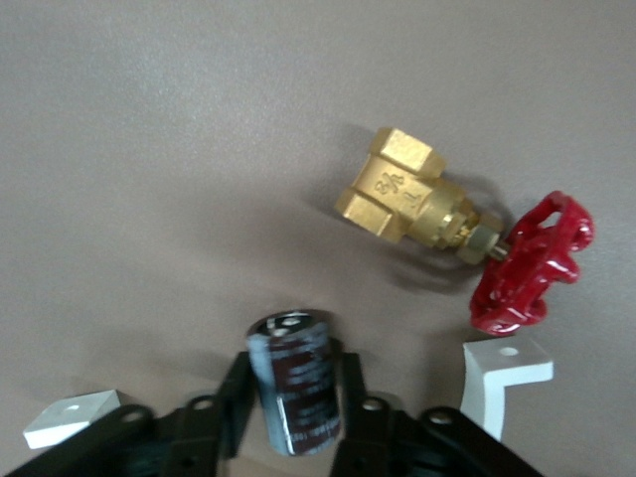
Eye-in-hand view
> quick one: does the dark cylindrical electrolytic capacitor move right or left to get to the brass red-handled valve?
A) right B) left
A)
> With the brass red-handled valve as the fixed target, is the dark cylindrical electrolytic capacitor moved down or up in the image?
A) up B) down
A)
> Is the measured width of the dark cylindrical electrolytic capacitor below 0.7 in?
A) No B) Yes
A)
